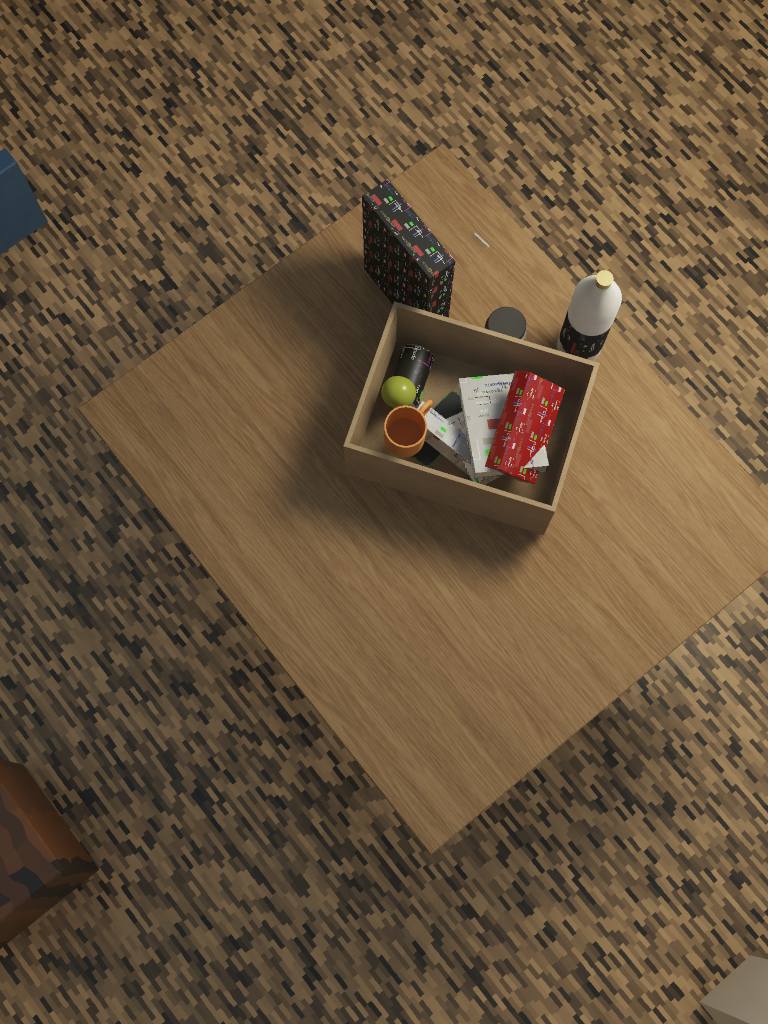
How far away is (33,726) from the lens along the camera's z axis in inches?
125.77

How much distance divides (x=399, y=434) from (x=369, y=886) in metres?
1.25

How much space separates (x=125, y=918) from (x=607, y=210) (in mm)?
2238

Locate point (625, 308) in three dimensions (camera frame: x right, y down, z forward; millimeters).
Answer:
(653, -550, 3490)

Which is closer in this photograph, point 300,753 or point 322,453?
point 322,453

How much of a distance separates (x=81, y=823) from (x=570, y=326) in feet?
5.58

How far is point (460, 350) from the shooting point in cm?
251.9

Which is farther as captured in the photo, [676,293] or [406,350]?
[676,293]

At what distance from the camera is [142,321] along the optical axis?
347.9cm

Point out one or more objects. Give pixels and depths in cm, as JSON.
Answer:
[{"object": "bottle", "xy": [590, 316], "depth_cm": 234.4}]

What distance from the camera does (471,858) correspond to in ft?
10.21

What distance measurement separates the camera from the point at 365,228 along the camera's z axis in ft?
8.01

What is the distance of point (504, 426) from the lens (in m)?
2.37

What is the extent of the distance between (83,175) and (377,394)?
1.51 meters

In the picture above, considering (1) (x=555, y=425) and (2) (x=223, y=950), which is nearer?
(1) (x=555, y=425)

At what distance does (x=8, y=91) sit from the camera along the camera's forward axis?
12.022ft

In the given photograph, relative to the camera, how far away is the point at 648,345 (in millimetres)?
3462

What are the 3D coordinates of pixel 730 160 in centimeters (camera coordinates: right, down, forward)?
(96.8, -98.2, 360.8)
